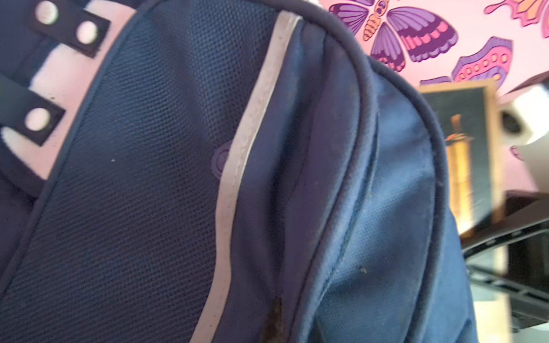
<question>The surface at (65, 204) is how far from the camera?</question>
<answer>Approx. 12.8 cm.</answer>
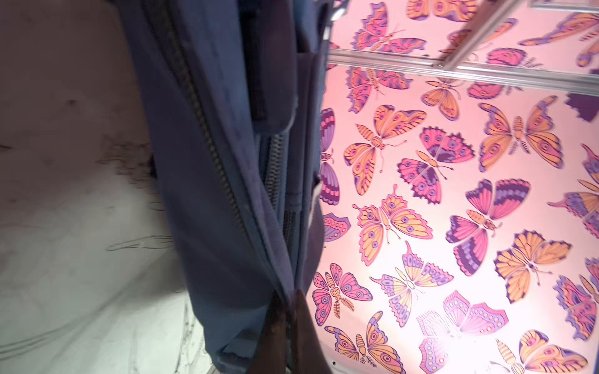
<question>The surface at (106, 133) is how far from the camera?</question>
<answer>Approx. 11.0 cm.</answer>
